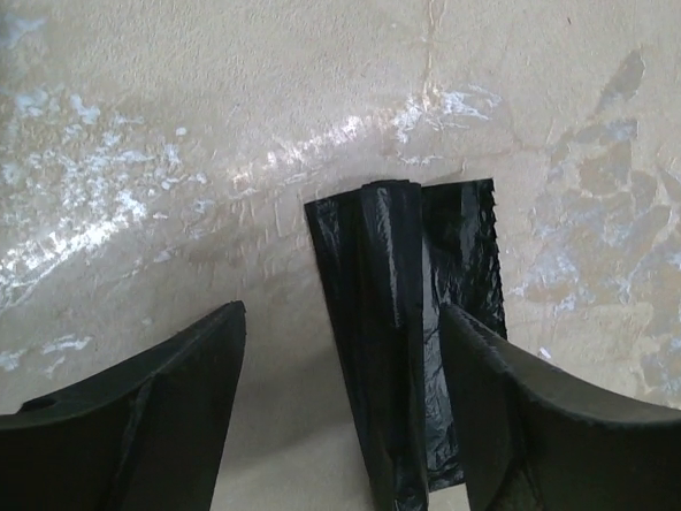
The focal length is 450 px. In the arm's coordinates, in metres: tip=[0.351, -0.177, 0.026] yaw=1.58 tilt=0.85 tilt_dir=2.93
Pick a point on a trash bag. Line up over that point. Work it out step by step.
Trash bag: pixel (405, 249)
Spot straight below the gripper: (335, 307)
Offset right in the image ≈ 0.022 m
Offset up in the image ≈ 0.021 m
Image right, in the arm's axes = (cos(yaw), sin(yaw)) = (cos(1.58), sin(1.58)) = (-0.009, 1.000)
Image up, in the arm's axes = (-sin(yaw), cos(yaw)) = (-1.000, -0.009)
Move = offset right × image right + offset up × image up = 0.022 × (-0.009, 1.000) + 0.021 × (-1.000, -0.009) = (-0.021, 0.022) m
New position = tip + move = (0.351, -0.177) + (-0.021, 0.022) = (0.330, -0.155) m
Distance to move = √((-0.021)² + 0.022²) = 0.030 m
Lined up before moving (within 0.02 m)? 0.030 ≥ 0.02, so no
